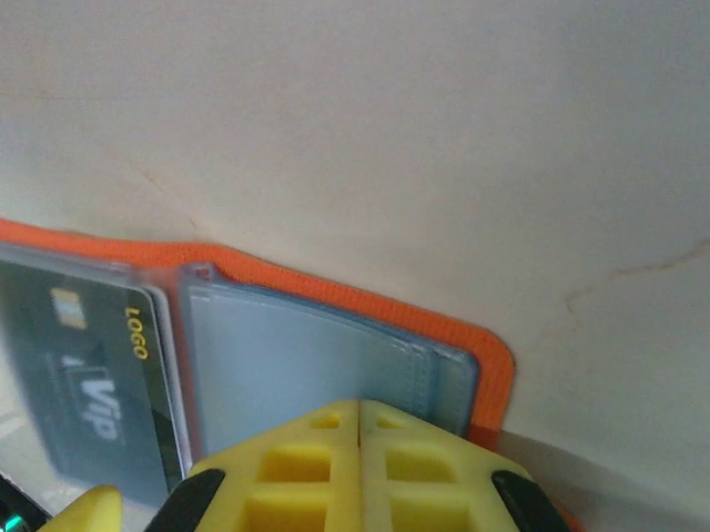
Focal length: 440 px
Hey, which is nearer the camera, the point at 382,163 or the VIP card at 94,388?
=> The point at 382,163.
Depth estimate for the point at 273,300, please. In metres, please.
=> About 0.097m.
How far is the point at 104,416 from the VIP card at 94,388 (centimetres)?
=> About 1.0cm.
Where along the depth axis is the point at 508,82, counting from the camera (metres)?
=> About 0.062m.
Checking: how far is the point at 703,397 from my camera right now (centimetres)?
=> About 6.4cm.
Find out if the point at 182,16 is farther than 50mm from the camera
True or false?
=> True.
